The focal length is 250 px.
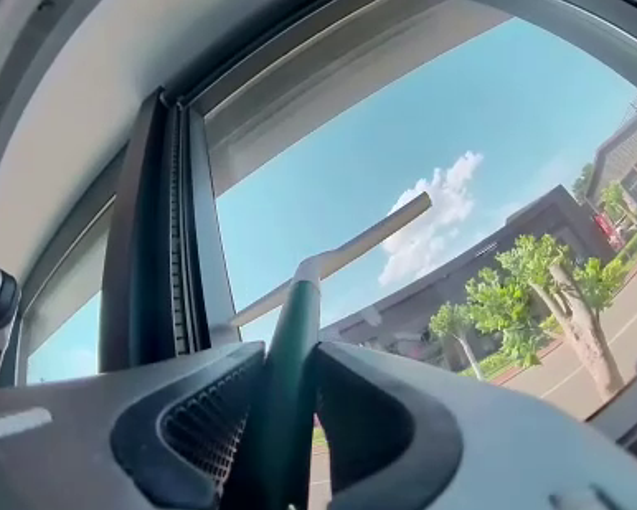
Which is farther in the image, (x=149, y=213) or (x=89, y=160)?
(x=89, y=160)

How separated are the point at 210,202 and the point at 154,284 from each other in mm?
168

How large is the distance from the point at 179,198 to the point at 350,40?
54.5 centimetres

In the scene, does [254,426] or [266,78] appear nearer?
[254,426]

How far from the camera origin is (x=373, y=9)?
0.425m

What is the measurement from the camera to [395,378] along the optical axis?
71 millimetres

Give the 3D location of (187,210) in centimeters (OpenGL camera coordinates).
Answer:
(-17.8, 5.8, -30.7)

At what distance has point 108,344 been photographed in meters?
0.210

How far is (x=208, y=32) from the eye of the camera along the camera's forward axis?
0.411 m

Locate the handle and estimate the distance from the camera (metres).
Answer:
[284,362], 0.102 metres

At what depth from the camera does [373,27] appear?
1.498 feet

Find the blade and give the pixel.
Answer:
[352,246]

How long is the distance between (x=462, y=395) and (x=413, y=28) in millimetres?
711

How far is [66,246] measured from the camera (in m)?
0.683

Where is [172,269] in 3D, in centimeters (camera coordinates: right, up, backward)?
(-15.9, -1.9, -24.9)

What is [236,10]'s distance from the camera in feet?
1.287

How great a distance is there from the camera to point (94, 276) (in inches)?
30.92

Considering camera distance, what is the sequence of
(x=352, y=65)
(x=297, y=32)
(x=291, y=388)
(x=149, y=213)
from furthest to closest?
(x=352, y=65)
(x=297, y=32)
(x=149, y=213)
(x=291, y=388)

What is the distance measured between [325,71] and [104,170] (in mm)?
708
